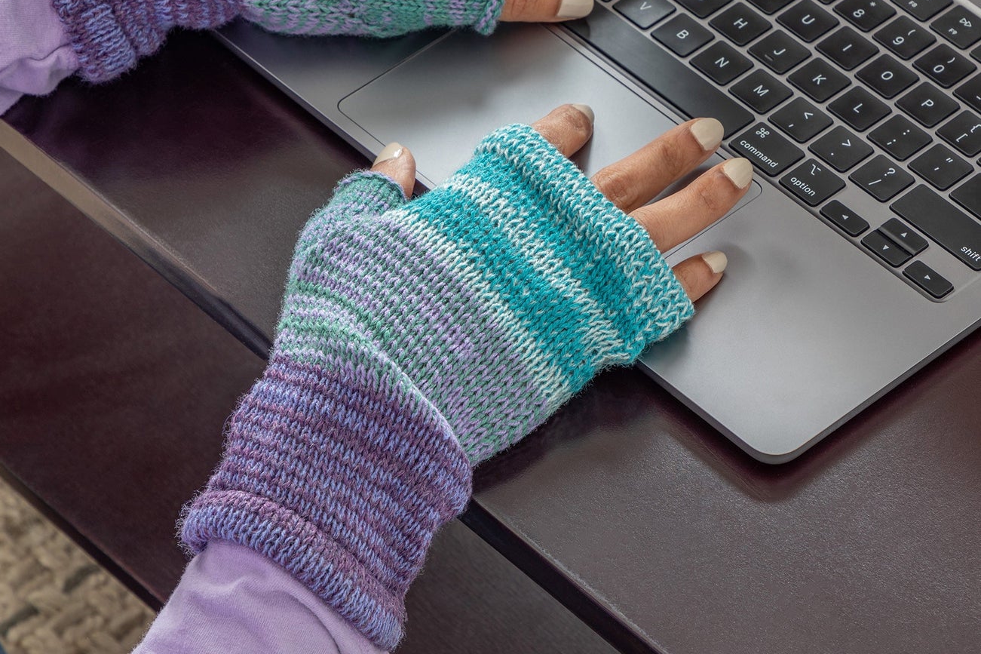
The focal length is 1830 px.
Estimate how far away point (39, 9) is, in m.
0.69
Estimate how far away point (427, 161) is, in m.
0.69
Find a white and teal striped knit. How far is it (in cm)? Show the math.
Pixel: (427, 361)
Edge pixels: (258, 548), (589, 182)
Size in the image = √((589 − 258)² + (548 − 182)²) = 493 px
Physical size ≈ 17.2 cm
Depth = focal length × physical size / size in the image = 1830 × 17.2 / 493 = 63.8 cm
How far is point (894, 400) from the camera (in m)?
0.65
